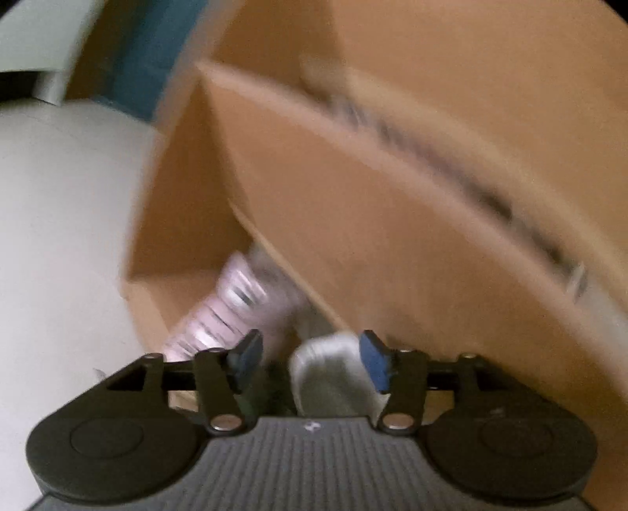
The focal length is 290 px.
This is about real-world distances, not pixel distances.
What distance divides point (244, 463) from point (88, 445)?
0.03 metres

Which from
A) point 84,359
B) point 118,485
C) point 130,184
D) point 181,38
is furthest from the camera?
point 181,38

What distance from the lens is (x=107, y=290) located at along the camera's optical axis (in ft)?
0.94

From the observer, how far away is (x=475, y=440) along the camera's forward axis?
0.04 m

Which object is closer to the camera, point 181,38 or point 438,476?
point 438,476

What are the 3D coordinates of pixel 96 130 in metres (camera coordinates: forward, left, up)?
(0.606, 0.615, 0.395)

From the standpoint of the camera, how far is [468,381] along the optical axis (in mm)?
74

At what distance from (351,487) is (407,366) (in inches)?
2.14

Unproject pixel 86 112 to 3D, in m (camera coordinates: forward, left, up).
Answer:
(0.672, 0.764, 0.530)

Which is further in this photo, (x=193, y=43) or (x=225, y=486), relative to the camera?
(x=193, y=43)

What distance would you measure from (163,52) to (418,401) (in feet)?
3.92

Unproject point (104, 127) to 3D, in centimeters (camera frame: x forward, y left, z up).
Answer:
(64.7, 62.2, 42.3)

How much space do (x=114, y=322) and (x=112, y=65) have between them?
3.575ft

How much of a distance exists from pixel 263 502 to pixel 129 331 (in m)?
0.30

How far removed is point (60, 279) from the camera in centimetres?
24.9

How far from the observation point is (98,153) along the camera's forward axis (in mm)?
517

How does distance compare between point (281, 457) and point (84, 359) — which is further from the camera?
point (84, 359)

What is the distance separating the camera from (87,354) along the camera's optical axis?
0.21m

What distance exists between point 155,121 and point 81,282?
85.1 cm

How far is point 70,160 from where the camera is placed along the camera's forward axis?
0.43 meters

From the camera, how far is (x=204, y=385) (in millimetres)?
73

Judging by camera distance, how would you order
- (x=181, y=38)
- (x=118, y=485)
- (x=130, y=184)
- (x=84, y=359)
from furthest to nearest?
(x=181, y=38)
(x=130, y=184)
(x=84, y=359)
(x=118, y=485)

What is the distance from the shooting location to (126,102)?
32.07 inches
